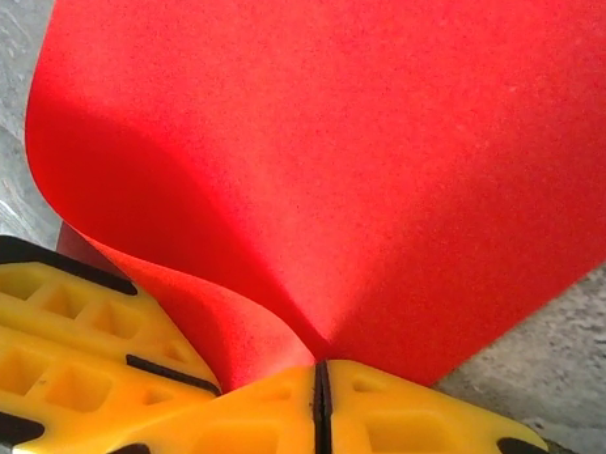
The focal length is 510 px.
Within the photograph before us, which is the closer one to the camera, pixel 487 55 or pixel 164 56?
pixel 487 55

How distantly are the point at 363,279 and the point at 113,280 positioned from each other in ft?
0.26

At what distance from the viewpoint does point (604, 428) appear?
2.51 inches

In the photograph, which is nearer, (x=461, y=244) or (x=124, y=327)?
(x=461, y=244)

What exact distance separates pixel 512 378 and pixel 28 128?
0.12m

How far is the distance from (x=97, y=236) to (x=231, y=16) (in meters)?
0.07

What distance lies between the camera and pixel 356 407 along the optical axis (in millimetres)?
73

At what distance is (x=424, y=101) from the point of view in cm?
6.3

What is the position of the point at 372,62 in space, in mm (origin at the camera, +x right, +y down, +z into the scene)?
(9, -22, 65)

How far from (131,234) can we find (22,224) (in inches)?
3.36

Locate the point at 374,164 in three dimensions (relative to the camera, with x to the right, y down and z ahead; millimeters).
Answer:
(10, -9, 71)

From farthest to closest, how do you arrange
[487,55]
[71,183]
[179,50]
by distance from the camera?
[71,183] > [179,50] > [487,55]

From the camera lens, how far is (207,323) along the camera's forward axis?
117mm

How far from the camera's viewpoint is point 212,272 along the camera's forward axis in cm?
10.9

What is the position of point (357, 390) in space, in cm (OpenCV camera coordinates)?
(0.9, 2.5, 8.1)

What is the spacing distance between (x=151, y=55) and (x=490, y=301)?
74mm

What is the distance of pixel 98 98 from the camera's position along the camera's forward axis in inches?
4.39

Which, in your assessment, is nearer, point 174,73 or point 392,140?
point 392,140

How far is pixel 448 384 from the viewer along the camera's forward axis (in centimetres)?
7.8

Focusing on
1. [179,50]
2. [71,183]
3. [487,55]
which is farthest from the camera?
[71,183]

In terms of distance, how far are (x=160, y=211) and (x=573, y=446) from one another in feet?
0.29

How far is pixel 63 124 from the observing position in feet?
0.39

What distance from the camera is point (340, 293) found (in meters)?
0.09
